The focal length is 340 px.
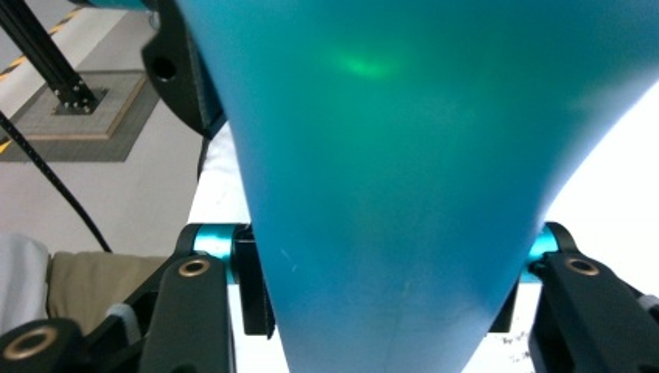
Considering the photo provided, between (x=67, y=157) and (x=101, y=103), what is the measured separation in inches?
13.44

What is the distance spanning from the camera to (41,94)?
168.3 centimetres

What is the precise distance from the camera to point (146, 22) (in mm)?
2181

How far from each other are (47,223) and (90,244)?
0.23 m

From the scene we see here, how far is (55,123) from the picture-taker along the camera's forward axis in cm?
152.5

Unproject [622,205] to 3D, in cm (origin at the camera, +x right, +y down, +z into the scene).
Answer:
(23.7, 1.6, 27.0)

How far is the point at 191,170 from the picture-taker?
134.1cm

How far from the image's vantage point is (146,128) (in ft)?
4.98

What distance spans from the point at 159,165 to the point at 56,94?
670mm

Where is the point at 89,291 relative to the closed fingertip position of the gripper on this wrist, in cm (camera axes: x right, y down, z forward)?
(-28.6, 11.5, 27.5)

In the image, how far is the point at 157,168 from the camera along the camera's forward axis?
4.432 ft

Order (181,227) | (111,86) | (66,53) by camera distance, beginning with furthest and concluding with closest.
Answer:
(66,53)
(111,86)
(181,227)

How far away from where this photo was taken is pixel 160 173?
1.33m

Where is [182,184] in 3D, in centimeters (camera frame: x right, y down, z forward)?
(-56.2, -0.7, 129.4)

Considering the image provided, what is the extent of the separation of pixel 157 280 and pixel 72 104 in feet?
6.36

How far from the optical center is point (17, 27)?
1343 mm

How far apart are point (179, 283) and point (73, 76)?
191.8 cm

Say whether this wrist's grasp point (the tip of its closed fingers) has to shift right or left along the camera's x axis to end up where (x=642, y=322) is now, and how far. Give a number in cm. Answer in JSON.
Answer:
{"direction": "right", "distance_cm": 4.3}

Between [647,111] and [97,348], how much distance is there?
18.67 inches

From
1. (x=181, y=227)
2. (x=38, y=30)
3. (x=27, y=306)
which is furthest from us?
(x=38, y=30)

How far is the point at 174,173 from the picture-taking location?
1331 mm

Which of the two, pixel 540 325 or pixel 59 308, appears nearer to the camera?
pixel 540 325

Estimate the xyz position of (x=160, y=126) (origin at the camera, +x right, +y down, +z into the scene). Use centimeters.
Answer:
(-75.9, -26.8, 152.0)

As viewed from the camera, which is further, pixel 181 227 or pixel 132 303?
pixel 181 227

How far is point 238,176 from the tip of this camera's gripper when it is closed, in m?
0.21

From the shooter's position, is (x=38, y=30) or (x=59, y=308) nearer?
(x=59, y=308)

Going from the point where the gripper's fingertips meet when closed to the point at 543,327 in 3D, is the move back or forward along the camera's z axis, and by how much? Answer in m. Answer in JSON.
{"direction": "back", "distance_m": 0.038}
